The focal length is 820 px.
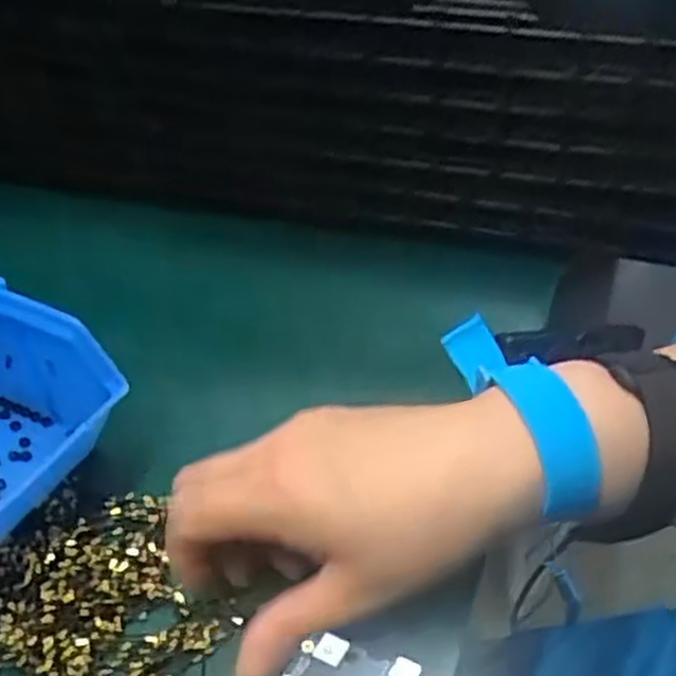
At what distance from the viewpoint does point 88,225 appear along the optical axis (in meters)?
0.489

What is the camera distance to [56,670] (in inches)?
10.77

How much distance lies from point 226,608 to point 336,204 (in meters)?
0.227

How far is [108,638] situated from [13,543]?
0.060 m

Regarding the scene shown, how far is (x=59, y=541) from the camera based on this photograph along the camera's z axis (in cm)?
30.9

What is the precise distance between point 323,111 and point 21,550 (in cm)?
23.9

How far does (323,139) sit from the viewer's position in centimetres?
42.1

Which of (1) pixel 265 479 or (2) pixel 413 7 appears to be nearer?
(1) pixel 265 479

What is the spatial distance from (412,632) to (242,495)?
0.077 meters

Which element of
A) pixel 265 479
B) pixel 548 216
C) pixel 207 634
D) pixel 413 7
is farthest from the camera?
pixel 548 216

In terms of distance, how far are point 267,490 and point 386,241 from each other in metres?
0.222

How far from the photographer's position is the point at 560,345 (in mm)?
318

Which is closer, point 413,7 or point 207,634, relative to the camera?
point 207,634

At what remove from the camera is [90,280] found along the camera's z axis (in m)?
0.459

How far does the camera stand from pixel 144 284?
45.4 cm

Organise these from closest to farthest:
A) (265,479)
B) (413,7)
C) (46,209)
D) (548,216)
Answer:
(265,479) < (413,7) < (548,216) < (46,209)

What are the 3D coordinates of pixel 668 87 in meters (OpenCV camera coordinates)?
(0.135, -0.099, 0.350)

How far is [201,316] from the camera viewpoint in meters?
0.442

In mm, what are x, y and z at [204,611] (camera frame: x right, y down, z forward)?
(-48, 100, 289)

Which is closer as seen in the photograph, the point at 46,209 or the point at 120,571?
the point at 120,571

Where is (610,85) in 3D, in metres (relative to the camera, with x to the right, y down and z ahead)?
(0.113, -0.101, 0.356)

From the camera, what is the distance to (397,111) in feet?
1.308

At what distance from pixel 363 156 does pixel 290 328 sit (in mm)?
92
